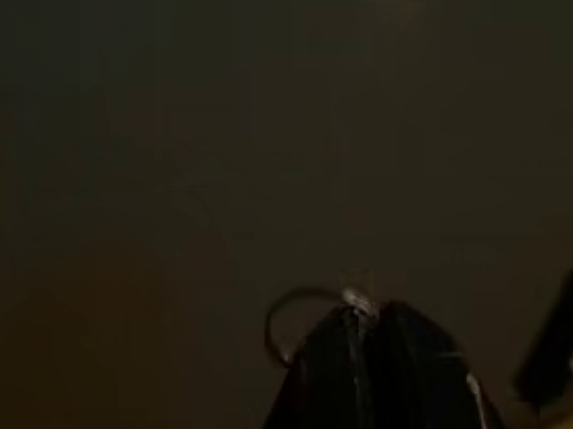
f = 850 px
1. Roughly how far is the point at (136, 21) from the point at (396, 155) in the actual scene?
1) 124 millimetres 2) 62 millimetres
1
2. Where along the depth axis is the point at (396, 155), counting from the camera?
1) 178 millimetres 2) 339 millimetres
2
3. Pick the farther one: the point at (136, 21) or the point at (355, 192).
1) the point at (136, 21) 2) the point at (355, 192)
2
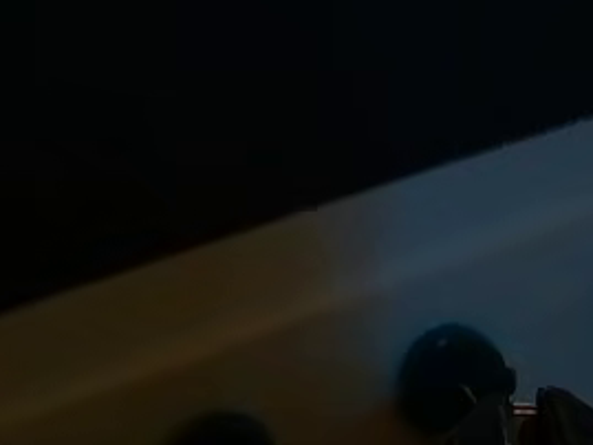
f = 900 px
4. Roughly how far is the point at (444, 214) from the dark hooks located at (453, 375) in the actual scene? Report lengths in millimetres. No need to be exact.
24 millimetres
5. Where along the depth axis is the point at (486, 353), counting from the camera?
1) 203 millimetres 2) 130 millimetres 3) 316 millimetres 4) 491 millimetres
2
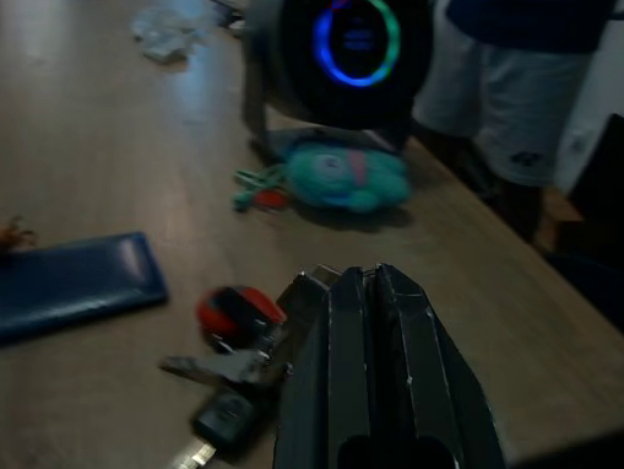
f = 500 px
6. Roughly how far is the point at (392, 152) from the dark blue wallet located at (52, 287) in the actual scene?
1) 143 millimetres 2) 297 millimetres 3) 69 millimetres 4) 33 millimetres
2
7. Where along the depth axis is the keys located at (228, 418), counting from the camera?
1) 342 millimetres 2) 220 millimetres
2
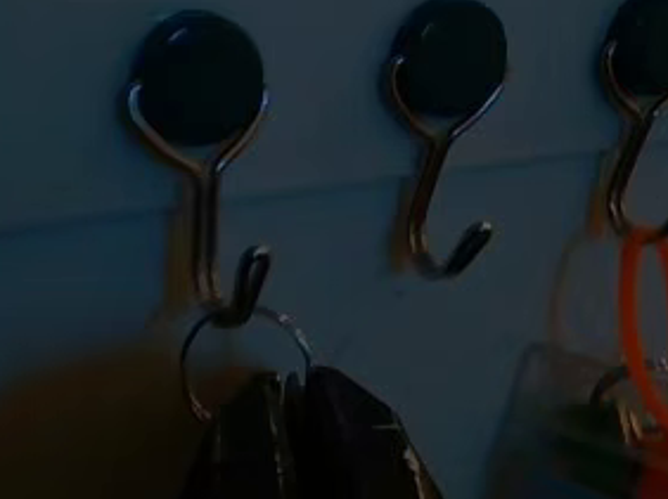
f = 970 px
8. Roughly how far is the hook located at (200, 102) from the point at (119, 83) in the actual scene? Report lengths in millimetres. No need to be exact.
9 millimetres
9. Where along the depth axis is the hook located at (200, 102), counting from the camera?
1) 39 millimetres 2) 104 millimetres 3) 63 millimetres 4) 169 millimetres
2
